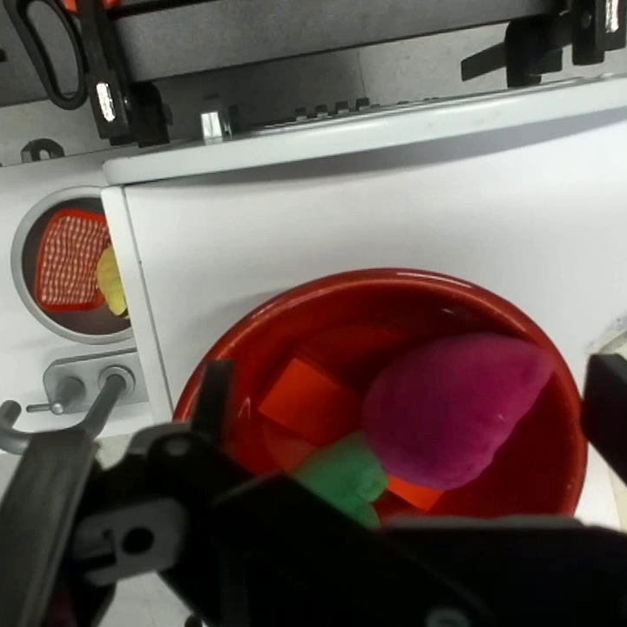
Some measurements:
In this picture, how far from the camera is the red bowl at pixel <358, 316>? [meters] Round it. approx. 0.27 meters
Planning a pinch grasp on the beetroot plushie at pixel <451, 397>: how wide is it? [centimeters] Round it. approx. 5 centimeters
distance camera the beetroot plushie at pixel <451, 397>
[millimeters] approx. 226 millimeters
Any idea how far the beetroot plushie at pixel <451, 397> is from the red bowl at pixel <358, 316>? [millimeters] approx. 60 millimeters
